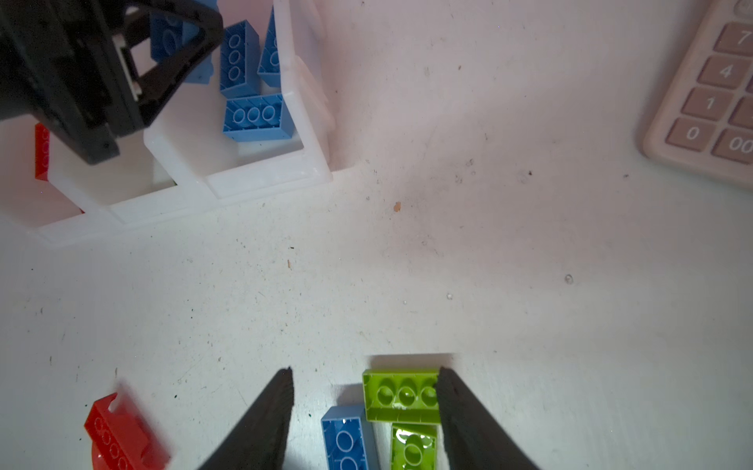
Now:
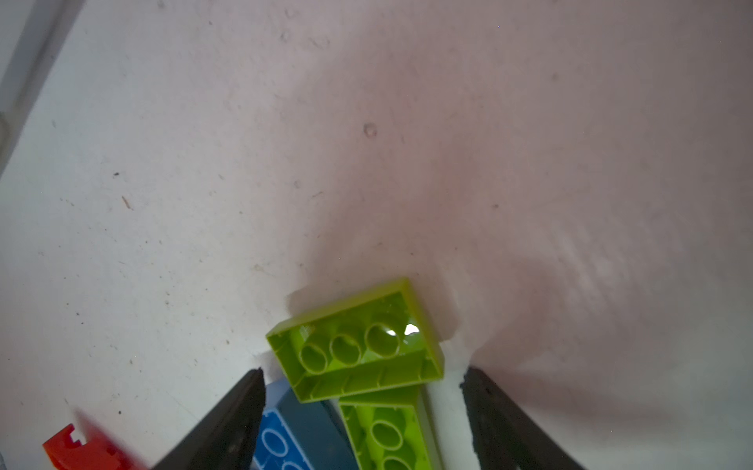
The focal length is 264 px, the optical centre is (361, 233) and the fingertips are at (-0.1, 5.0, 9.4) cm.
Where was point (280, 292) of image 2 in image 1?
[370, 352]
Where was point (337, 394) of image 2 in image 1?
[392, 421]
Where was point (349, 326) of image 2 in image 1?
[411, 384]
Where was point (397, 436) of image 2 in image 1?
[419, 456]
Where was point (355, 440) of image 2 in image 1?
[393, 453]
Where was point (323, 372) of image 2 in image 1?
[389, 406]
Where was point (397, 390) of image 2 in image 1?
[428, 426]
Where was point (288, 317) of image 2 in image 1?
[369, 368]
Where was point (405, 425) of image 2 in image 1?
[425, 450]
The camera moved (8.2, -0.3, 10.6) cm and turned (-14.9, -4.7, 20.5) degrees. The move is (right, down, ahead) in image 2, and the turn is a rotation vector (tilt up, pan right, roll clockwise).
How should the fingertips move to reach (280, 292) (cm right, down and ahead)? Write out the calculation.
Match in image 1: (370, 352)
Lens distortion: small
Corrected for the turn = (370, 352) rotated by (14.9, 4.7, -20.5) degrees = (417, 265)
Parallax in x = 417 − 280 = 137 px
Pixels from centre = 417 − 361 = 56 px
Depth = (focal length × move right − pixels from centre × move ahead) ÷ parallax = (264 × 8.2 − 56 × 10.6) ÷ 137 = (2164.8 − 593.6) ÷ 137 = 1571.2 ÷ 137 = 11.5 cm
Right of the camera ≈ -3.5 cm
Down from the camera ≈ 2.4 cm
Offset = (right, down, depth) − fingertips = (-3.5, 2.4, 11.5) − (-0.1, 5.0, 9.4) = (-3.4, -2.6, 2.1) cm
If I closed now, would that point be between the fingertips? no
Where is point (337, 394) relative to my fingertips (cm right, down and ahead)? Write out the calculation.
Match in image 1: (392, 421)
Lens distortion: small
Corrected for the turn = (392, 421) rotated by (14.9, 4.7, -20.5) degrees = (455, 313)
Parallax in x = 455 − 337 = 118 px
Pixels from centre = 455 − 361 = 94 px
Depth = (focal length × move right − pixels from centre × move ahead) ÷ parallax = (264 × 8.2 − 94 × 10.6) ÷ 118 = (2164.8 − 996.4) ÷ 118 = 1168.4 ÷ 118 = 9.9 cm
Right of the camera ≈ -0.9 cm
Down from the camera ≈ 5.7 cm
Offset = (right, down, depth) − fingertips = (-0.9, 5.7, 9.9) − (-0.1, 5.0, 9.4) = (-0.8, 0.7, 0.5) cm
If I closed now, would that point be between the fingertips? yes
